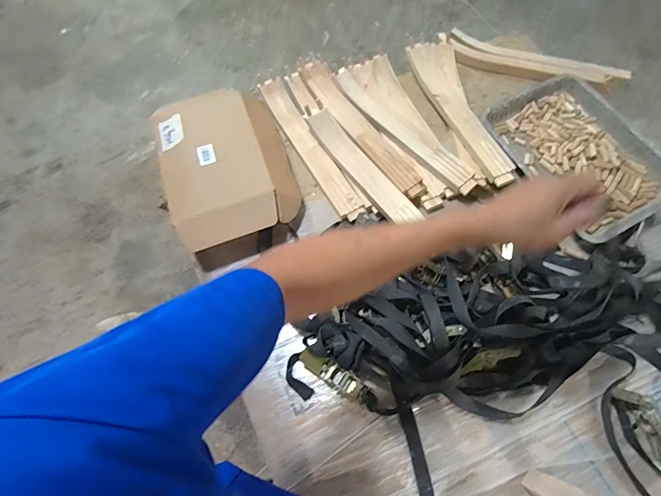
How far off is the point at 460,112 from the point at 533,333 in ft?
1.640

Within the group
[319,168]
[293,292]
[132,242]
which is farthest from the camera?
[132,242]

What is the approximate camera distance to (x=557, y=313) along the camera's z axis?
2.157 ft

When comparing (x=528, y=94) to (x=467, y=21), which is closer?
(x=528, y=94)

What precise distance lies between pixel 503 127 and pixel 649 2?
6.588ft

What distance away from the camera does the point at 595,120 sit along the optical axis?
0.811m

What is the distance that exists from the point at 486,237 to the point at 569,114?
685mm

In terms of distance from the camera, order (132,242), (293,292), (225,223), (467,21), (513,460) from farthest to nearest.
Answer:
(467,21)
(132,242)
(225,223)
(513,460)
(293,292)

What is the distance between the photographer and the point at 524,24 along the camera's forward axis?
2032 millimetres

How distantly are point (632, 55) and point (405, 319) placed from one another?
7.463 feet

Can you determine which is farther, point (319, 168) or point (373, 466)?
point (319, 168)

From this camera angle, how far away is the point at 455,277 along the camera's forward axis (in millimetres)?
662

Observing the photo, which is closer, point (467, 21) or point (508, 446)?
point (508, 446)

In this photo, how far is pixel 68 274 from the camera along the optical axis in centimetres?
164.3

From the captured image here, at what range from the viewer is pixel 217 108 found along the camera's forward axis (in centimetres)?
84.9

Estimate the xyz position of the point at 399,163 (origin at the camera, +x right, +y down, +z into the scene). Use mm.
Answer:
(151, -181, 784)

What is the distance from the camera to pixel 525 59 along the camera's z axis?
2.927 feet

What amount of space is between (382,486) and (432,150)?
640 millimetres

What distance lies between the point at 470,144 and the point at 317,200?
358mm

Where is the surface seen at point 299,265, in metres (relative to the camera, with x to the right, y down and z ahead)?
(-0.028, 0.017, 0.356)

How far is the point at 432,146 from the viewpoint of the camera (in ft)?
2.613

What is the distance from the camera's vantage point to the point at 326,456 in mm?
608

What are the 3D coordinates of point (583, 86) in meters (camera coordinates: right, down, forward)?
(0.608, -0.389, 0.832)
